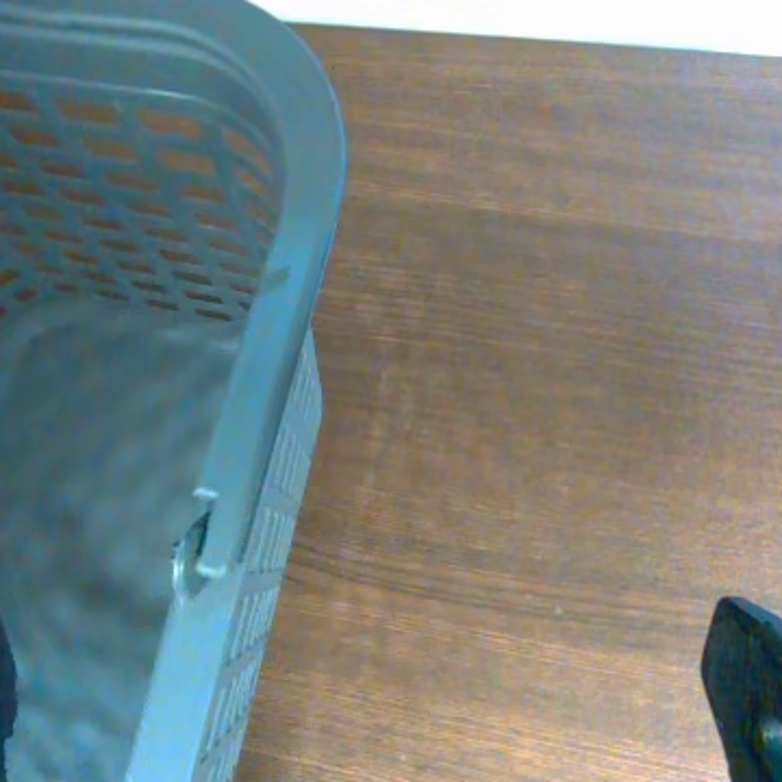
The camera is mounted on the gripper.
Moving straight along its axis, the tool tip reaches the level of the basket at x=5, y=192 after 28.9 cm.
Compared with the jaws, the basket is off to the left.
